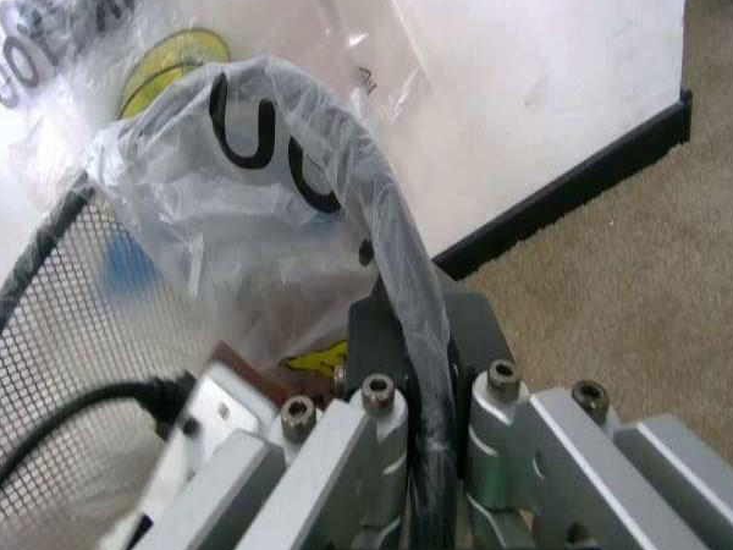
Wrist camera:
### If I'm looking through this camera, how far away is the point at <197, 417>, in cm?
15.2cm

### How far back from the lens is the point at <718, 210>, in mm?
466mm

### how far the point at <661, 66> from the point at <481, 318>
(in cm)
53.9cm

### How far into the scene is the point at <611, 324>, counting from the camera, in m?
0.459m

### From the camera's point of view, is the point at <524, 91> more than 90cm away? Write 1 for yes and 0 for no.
0

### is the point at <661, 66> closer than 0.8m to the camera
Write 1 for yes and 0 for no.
1

